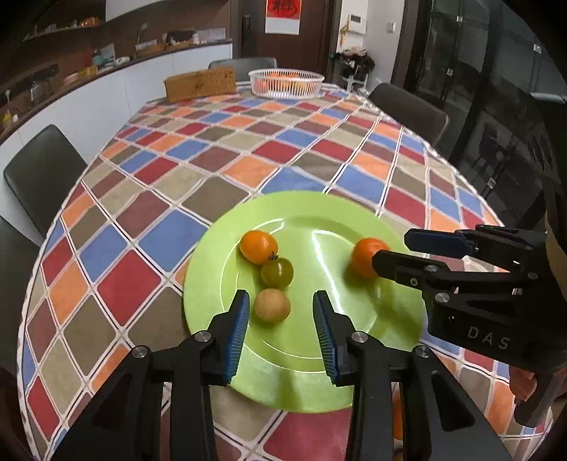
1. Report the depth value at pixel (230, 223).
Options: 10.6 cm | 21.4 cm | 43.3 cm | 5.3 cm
21.4 cm
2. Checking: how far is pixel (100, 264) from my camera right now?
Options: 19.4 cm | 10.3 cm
19.4 cm
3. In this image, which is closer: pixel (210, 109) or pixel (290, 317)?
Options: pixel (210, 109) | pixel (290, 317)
pixel (290, 317)
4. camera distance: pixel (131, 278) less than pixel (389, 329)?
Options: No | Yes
No
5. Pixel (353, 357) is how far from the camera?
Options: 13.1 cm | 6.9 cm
6.9 cm
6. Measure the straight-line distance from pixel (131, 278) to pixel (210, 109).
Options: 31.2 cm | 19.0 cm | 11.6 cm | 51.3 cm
51.3 cm
